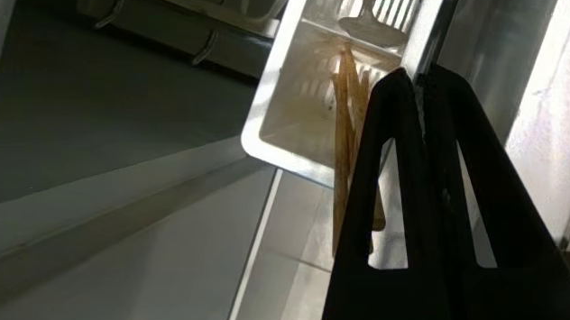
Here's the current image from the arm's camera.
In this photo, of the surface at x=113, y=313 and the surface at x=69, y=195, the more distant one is the surface at x=113, y=313.
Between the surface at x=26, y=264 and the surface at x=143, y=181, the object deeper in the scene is the surface at x=143, y=181.
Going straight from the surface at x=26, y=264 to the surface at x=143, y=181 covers three inches.
